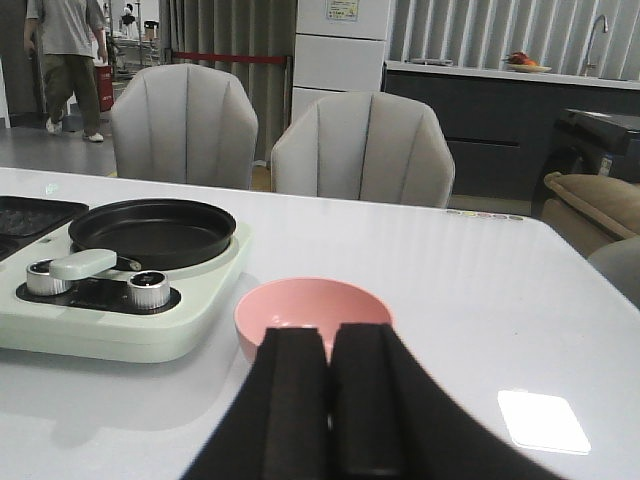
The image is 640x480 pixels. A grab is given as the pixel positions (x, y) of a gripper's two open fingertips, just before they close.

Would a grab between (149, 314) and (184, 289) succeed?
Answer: No

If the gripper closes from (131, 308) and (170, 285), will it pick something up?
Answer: Yes

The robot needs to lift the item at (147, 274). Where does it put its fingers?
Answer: [[112, 298], [182, 292]]

